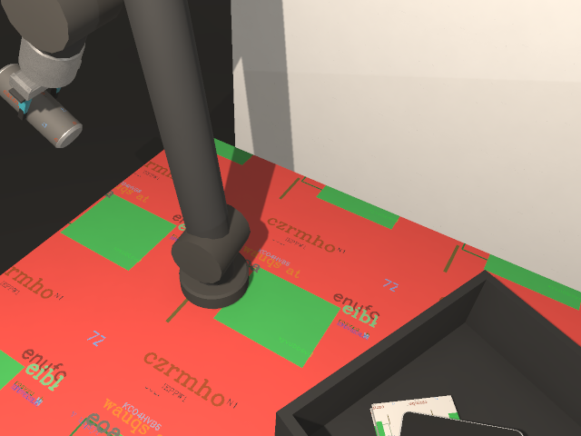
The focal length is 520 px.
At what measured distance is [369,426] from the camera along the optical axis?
2.473 feet

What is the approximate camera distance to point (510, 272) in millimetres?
976

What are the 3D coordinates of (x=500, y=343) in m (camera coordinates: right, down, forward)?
(0.336, 0.201, 0.838)

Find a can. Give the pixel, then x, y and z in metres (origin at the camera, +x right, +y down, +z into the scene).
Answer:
(44, 113), at (-0.369, -0.157, 0.787)

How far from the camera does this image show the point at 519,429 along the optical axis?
762mm

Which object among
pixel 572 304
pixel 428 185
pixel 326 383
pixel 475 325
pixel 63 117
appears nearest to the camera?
pixel 326 383

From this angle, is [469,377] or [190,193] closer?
[190,193]

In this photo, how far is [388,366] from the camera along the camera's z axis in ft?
2.526

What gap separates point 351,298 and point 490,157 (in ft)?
1.474

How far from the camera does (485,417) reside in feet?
2.533

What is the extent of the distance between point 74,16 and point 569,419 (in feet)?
2.801

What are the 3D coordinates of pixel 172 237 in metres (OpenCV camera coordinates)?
(-0.225, 0.037, 0.997)

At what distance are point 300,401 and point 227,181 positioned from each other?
577 millimetres

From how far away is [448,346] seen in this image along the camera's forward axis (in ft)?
2.803

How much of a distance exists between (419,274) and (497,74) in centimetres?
40.5

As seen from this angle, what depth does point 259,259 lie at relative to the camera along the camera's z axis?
970 mm

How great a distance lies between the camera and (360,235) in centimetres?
102.5

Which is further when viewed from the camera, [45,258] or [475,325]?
[45,258]
